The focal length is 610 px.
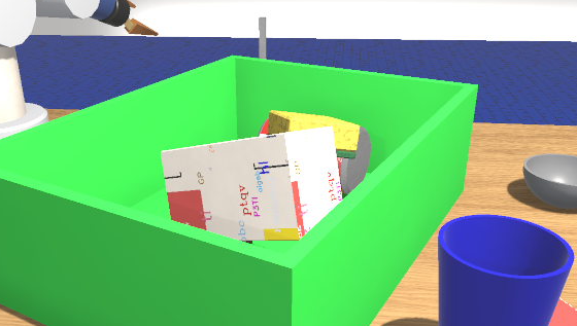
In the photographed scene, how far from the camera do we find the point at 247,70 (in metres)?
0.75

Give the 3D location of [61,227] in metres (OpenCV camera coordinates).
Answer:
(-0.153, 0.044, 0.397)

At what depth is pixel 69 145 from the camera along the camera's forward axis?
1.766 feet

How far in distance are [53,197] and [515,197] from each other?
486 mm

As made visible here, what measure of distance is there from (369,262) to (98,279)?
0.19 m

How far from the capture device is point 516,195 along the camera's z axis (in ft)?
2.21

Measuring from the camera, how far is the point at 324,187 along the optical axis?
446mm

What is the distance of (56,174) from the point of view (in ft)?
1.74

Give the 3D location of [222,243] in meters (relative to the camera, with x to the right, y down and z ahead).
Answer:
(-0.037, 0.045, 0.334)

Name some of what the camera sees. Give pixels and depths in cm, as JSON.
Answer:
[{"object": "cup", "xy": [494, 304], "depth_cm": 34.8}, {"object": "bowl", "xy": [569, 175], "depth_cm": 68.3}, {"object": "box", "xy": [255, 184], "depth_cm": 43.2}]

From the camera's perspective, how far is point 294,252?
326 mm

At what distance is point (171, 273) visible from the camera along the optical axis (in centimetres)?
35.8

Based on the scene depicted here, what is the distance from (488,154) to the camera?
783 millimetres

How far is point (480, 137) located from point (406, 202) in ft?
1.32

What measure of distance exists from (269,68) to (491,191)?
0.955 feet
